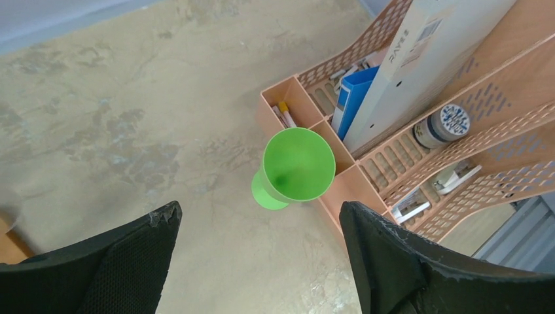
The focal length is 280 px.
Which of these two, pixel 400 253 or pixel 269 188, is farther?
pixel 269 188

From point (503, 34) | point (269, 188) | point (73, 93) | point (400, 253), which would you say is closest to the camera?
point (400, 253)

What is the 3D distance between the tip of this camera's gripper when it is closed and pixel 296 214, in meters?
0.323

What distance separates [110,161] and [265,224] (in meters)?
0.257

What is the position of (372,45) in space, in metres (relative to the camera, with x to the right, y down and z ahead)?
(0.167, -0.209, 0.512)

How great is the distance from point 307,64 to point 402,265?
0.506 meters

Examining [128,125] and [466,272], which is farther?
[128,125]

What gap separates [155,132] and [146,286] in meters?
0.384

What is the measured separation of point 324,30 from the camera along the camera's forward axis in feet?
1.886

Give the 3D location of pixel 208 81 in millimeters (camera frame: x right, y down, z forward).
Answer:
(-129, -138, 494)

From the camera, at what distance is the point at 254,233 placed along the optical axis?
44.2 cm

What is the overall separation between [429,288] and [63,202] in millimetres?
481

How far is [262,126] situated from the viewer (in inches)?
18.90

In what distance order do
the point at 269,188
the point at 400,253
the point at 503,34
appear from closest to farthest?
1. the point at 400,253
2. the point at 269,188
3. the point at 503,34

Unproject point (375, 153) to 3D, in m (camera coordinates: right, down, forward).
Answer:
(0.174, -0.012, 0.518)

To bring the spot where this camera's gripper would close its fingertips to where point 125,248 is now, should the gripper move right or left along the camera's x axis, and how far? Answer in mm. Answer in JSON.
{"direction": "left", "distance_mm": 46}

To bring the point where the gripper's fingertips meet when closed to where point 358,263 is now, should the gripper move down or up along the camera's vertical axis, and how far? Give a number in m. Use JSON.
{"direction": "down", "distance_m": 0.023}

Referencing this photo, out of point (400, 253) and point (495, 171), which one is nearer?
point (400, 253)

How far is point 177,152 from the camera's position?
451mm

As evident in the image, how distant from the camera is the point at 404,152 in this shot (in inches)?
20.97

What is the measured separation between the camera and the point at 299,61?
54.3cm

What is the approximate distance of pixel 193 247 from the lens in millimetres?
419

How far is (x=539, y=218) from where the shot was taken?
1.801 feet

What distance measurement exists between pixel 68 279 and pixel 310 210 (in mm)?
415

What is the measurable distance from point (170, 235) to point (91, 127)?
395mm

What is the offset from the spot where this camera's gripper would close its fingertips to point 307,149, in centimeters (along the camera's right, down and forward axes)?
(3.9, -3.8, 20.1)

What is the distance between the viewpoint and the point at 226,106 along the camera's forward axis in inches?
19.22
